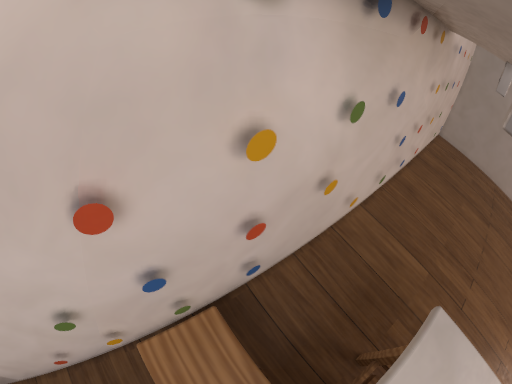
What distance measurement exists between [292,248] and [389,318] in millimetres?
1004

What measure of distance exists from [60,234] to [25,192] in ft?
0.366

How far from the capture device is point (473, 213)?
190.1cm

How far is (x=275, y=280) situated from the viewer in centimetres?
147.5

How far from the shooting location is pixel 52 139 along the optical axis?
0.679 ft

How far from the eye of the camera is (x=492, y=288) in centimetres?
124.3

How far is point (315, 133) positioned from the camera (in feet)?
1.836

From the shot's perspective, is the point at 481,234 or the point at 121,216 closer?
the point at 121,216

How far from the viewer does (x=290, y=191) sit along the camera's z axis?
68.5cm

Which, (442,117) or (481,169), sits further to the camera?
(481,169)

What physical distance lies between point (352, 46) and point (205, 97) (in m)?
0.368

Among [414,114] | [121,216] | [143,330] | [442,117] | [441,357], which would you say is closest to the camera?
[121,216]

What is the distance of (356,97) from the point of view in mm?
561

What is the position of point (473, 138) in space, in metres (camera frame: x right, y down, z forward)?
(3.717, -0.914, 2.507)

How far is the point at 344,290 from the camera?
141.9 cm

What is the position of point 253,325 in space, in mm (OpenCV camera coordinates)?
(-16, 844, 1260)

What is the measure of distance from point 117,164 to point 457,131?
15.041 ft

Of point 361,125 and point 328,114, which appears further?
point 361,125

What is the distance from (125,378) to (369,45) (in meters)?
1.979

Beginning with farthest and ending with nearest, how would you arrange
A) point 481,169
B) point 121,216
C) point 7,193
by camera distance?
point 481,169, point 121,216, point 7,193

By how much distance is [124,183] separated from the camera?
328mm

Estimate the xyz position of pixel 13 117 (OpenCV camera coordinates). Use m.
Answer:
(-0.298, -0.091, 0.150)

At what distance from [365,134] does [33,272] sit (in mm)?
1058
